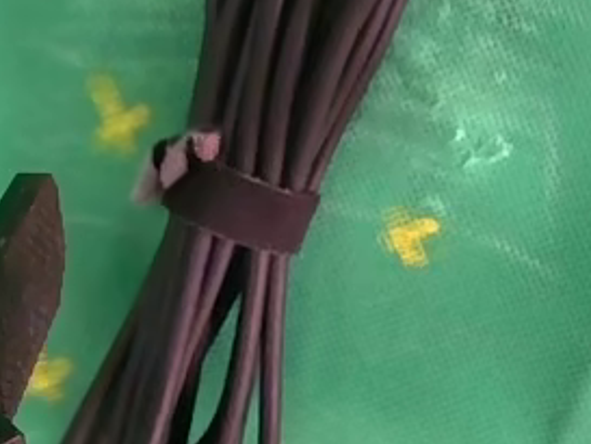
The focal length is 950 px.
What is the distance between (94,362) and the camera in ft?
0.661

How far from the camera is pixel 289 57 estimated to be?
160mm

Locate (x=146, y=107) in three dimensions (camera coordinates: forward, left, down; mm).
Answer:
(184, 29, -23)

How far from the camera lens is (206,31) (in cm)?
16.5

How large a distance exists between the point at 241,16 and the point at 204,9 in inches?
0.75

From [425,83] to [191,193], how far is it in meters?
0.051

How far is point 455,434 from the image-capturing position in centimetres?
20.6

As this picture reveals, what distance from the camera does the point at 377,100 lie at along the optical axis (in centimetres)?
18.2

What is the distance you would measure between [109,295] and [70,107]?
0.040 meters

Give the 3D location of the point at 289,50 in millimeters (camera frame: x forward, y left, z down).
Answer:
(160, 1, -29)

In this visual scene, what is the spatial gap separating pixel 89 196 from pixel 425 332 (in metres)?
0.074

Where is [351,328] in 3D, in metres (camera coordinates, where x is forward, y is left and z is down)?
(0.198, -0.012, 0.022)

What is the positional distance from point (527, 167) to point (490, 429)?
0.058 metres

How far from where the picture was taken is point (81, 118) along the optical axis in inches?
7.30

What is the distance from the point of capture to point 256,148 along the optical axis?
0.165m

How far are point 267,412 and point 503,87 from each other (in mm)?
78

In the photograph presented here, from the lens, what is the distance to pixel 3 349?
0.129m

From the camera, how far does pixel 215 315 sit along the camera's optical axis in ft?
0.593
